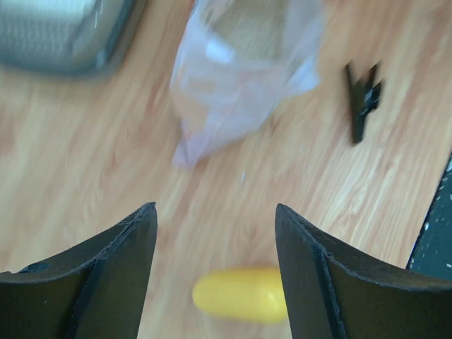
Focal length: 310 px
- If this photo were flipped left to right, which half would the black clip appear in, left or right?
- Left.
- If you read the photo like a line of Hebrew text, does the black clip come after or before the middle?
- Before.
